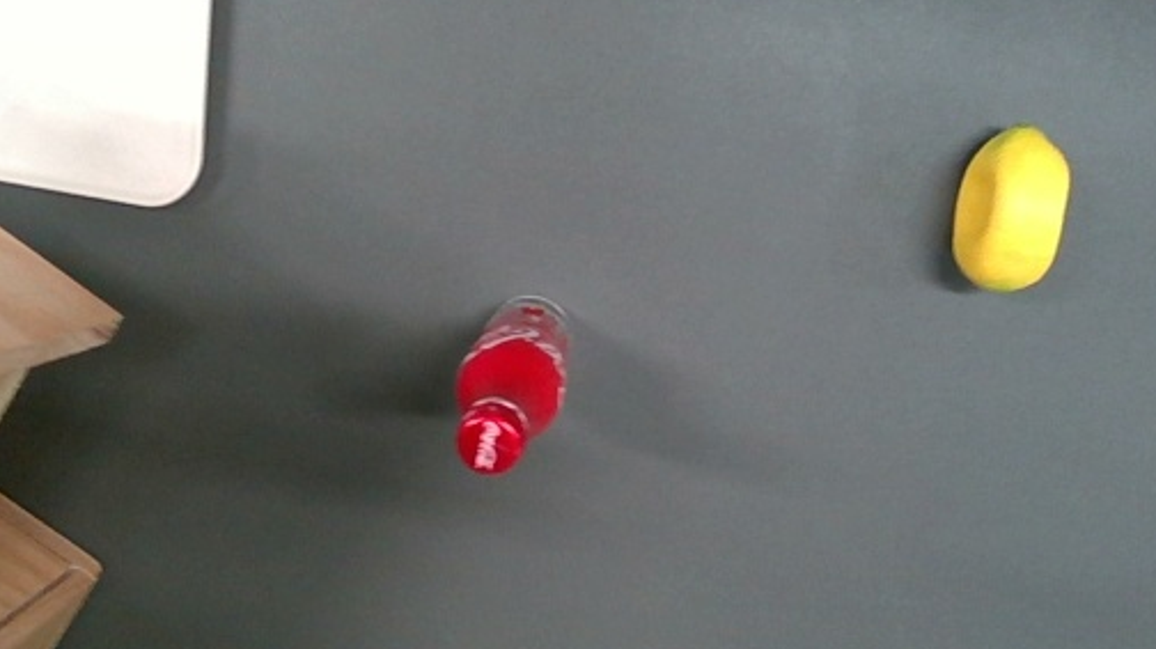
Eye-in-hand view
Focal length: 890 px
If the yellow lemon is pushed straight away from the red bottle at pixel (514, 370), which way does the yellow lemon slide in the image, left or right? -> right
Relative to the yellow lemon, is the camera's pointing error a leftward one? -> yes
